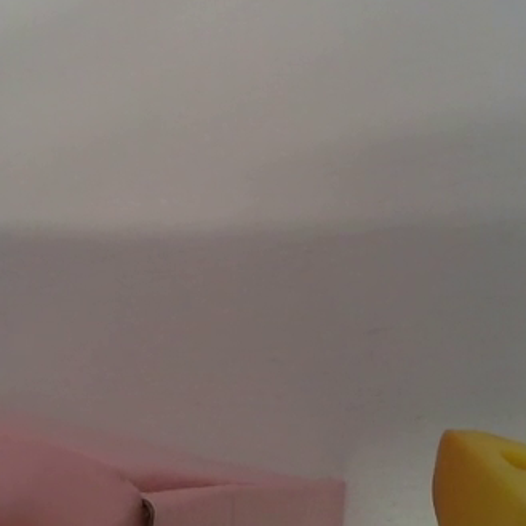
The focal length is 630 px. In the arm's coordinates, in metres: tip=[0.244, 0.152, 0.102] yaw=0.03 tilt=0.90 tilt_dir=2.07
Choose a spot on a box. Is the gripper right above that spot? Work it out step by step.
Box: pixel (67, 491)
Going straight down, the gripper lands at: (390, 440)
Offset right in the picture ≈ -0.024 m
Offset up in the picture ≈ -0.005 m
Picture right, in the arm's axes = (cos(yaw), sin(yaw)) = (cos(0.03), sin(0.03)) = (1.000, 0.030)
Picture up, in the arm's axes = (-sin(yaw), cos(yaw)) = (-0.030, 1.000)
Move = offset right × picture right + offset up × picture up = -0.024 × (1.000, 0.030) + (-0.005) × (-0.030, 1.000) = (-0.024, -0.006) m
Goal = tip + move = (0.244, 0.152) + (-0.024, -0.006) = (0.220, 0.146) m
Length of the move = √((-0.024)² + (-0.006)²) = 0.025 m
Lined up (within 0.02 m)? 0.025 ≥ 0.02, so no
